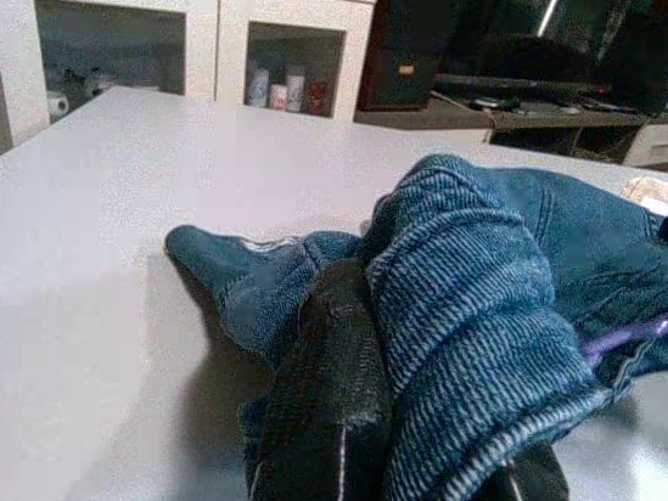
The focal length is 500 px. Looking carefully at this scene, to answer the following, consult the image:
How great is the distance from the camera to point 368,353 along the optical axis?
65 mm

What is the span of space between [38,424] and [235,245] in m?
0.155

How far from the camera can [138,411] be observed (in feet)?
0.790

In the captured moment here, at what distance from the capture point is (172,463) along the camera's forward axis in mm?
220

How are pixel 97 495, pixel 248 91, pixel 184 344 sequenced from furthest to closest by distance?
pixel 248 91 → pixel 184 344 → pixel 97 495

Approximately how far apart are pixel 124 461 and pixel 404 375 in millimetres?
199

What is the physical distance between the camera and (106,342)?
278 millimetres

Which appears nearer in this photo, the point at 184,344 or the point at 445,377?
the point at 445,377

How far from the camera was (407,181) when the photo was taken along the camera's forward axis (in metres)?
0.094

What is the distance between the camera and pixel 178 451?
8.86 inches

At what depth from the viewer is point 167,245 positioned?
1.182 ft

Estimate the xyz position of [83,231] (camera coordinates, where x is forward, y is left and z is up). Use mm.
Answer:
(373, 190, 14)

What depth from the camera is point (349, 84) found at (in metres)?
1.089

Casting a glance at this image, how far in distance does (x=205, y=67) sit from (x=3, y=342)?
2.524 feet

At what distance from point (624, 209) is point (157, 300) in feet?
0.890

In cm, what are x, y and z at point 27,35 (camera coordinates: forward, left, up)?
(78.2, 49.0, 34.3)

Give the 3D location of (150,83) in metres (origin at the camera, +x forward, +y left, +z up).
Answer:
(0.913, 0.342, 0.311)

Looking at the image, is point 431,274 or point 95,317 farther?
point 95,317

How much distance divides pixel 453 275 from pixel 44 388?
0.808 ft

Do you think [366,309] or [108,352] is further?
[108,352]

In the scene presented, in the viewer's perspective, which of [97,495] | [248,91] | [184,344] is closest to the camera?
[97,495]

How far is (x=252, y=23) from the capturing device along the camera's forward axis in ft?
3.091
